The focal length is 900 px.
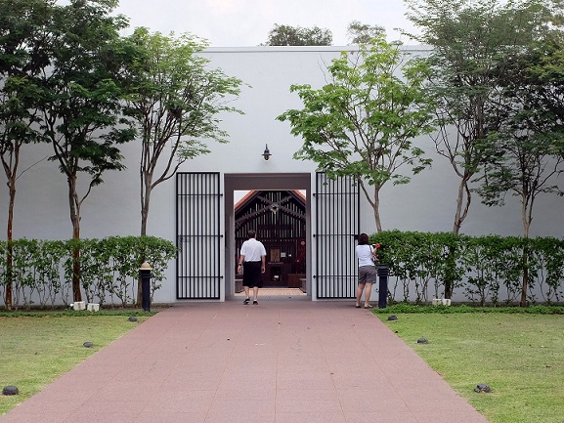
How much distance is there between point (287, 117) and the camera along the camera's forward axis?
1711cm

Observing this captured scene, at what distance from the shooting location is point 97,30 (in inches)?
637

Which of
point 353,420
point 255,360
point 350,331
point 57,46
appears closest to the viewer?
point 353,420

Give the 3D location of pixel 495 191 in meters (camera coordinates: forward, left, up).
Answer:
(17.25, -4.09, 0.37)

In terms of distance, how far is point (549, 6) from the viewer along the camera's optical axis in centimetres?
1733

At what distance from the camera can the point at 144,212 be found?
17408 millimetres

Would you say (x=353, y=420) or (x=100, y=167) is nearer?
(x=353, y=420)

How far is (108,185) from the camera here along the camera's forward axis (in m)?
18.3

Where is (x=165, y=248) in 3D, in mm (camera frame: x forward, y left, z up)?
(16863, 2191, -699)

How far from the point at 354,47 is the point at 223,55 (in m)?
2.67

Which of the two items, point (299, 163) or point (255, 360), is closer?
point (255, 360)

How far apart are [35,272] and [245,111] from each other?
5.24m

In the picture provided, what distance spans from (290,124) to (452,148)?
3.38 metres

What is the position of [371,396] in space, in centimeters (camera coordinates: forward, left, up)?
(842, -84, -173)

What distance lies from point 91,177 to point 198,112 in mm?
2962

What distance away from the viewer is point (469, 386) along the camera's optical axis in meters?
8.80

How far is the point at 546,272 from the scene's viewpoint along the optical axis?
58.5 feet

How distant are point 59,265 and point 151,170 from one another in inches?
103

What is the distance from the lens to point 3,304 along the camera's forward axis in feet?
57.7

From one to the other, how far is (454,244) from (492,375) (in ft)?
25.0

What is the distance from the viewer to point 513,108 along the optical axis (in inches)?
682

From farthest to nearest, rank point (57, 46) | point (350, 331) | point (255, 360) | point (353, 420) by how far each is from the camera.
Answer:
point (57, 46) → point (350, 331) → point (255, 360) → point (353, 420)

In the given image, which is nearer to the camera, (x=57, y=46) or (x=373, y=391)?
(x=373, y=391)
